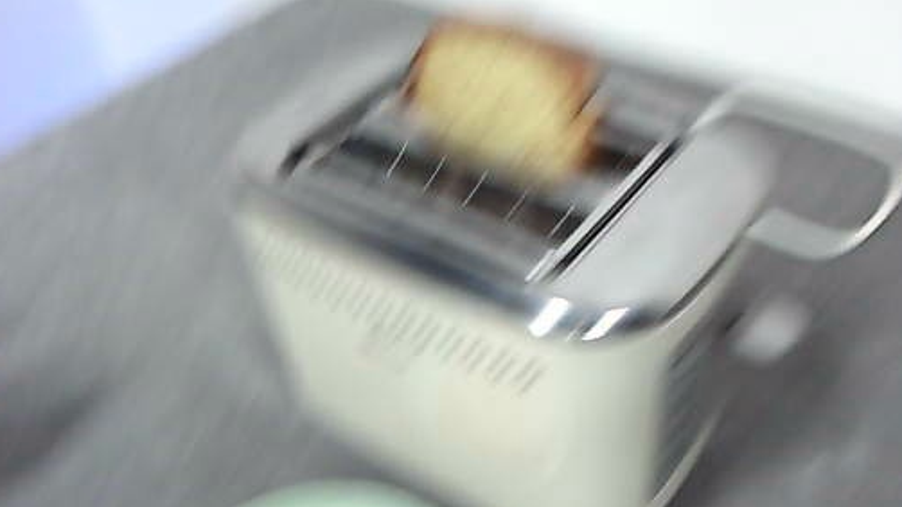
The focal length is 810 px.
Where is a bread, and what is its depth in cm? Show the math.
Position in the image: (500, 96)
Edge pixels: (412, 68), (593, 129)
Span in pixels = sqrt((593 - 412)^2 + (129 - 68)^2) = 191 px
Physical span: about 9.7 cm
Depth = focal length * physical span / span in pixels = 810 * 9.7 / 191 = 41.1 cm
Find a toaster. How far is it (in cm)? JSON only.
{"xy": [521, 346], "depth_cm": 32.4}
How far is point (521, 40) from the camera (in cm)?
37.4
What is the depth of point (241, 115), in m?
0.79
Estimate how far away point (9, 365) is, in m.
0.57
